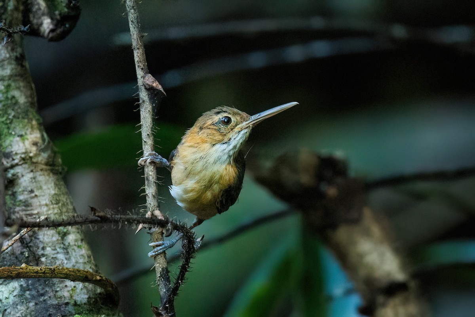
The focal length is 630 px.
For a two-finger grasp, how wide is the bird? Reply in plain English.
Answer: About 3.4cm.
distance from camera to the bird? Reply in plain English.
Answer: Depth: 28.4cm.
